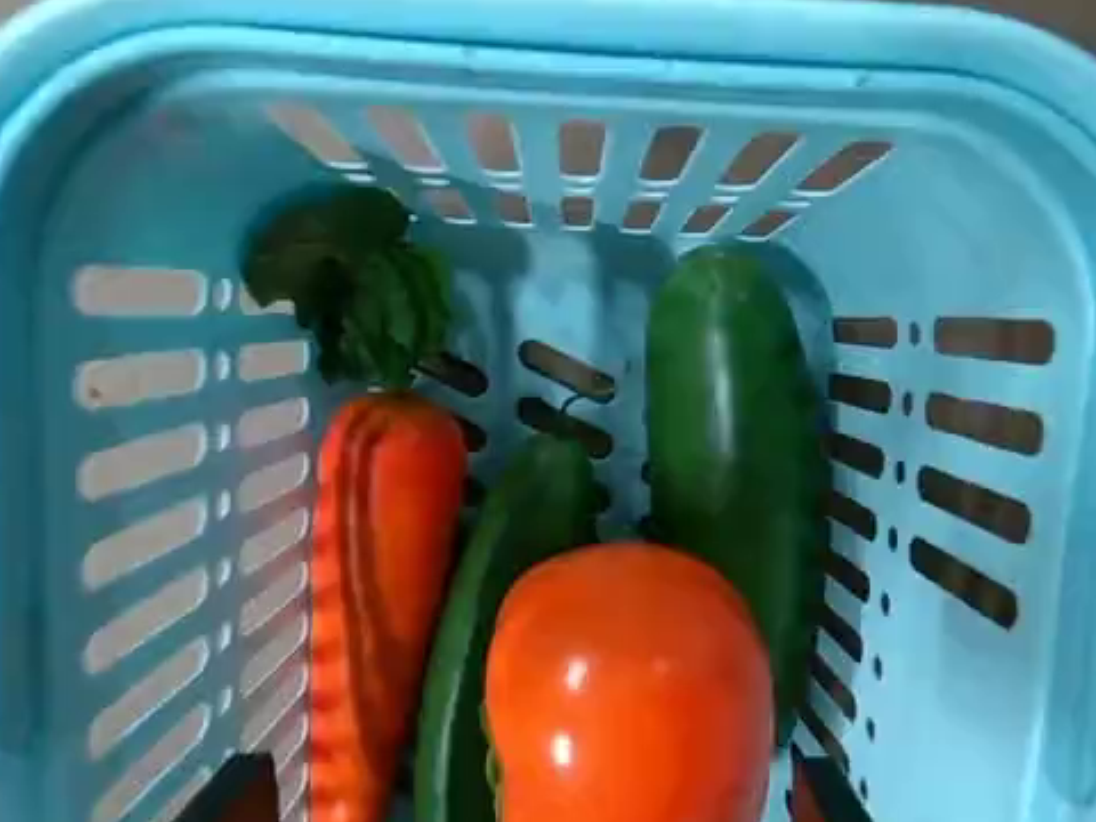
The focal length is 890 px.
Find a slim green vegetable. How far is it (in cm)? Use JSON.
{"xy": [469, 782], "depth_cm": 25.7}
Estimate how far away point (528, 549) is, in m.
0.26
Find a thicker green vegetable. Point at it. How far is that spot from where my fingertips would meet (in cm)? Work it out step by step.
Where the fingertips would meet: at (541, 765), depth ≈ 15.6 cm
Thicker green vegetable: at (729, 418), depth ≈ 24.6 cm
Ahead = object depth − fingertip depth = 24.6 − 15.6 = 9.0 cm
Right of the fingertips ≈ 4.7 cm
Down from the fingertips ≈ -6.5 cm
Distance = √(ahead² + right² + down²) = √(9.0² + 4.7² + (-6.5)²) = 12.1 cm
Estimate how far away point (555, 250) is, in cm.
26.8
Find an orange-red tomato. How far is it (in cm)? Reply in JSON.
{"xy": [633, 729], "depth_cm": 19.0}
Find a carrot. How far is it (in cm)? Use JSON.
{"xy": [377, 615], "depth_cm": 25.2}
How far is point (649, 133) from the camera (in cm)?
15.8
